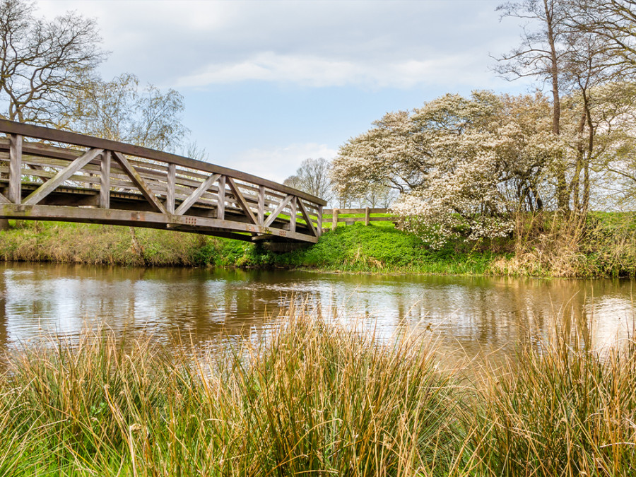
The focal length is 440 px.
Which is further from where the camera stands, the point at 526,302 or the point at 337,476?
the point at 526,302

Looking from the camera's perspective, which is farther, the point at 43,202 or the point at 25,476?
the point at 43,202

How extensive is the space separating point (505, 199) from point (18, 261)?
73.0 ft

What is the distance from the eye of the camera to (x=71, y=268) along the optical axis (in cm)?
1798

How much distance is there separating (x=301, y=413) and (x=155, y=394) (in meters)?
1.37

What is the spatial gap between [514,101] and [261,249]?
21172mm

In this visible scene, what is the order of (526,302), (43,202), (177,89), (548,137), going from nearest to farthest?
(526,302), (43,202), (548,137), (177,89)

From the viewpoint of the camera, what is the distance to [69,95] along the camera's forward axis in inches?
784

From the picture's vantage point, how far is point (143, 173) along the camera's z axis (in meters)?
11.3

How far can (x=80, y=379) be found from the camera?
248cm

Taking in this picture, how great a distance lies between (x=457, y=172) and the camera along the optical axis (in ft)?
61.2

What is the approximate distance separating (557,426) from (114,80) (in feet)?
81.2

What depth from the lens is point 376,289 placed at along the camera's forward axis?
1144cm

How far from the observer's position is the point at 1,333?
5.73 metres

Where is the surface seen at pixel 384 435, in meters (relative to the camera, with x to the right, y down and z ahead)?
(0.26, 0.78, 1.75)

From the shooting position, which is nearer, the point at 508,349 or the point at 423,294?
the point at 508,349

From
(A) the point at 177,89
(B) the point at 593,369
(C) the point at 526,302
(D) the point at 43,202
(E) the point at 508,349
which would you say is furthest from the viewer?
(A) the point at 177,89

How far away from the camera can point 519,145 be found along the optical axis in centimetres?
1802

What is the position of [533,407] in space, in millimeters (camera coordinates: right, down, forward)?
(1027, 804, 2098)

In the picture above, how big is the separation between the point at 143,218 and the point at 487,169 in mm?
13849

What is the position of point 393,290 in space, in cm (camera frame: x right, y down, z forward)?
(194, 133, 1138)

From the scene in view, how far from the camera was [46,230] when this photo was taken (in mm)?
22406

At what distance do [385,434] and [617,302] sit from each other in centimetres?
933
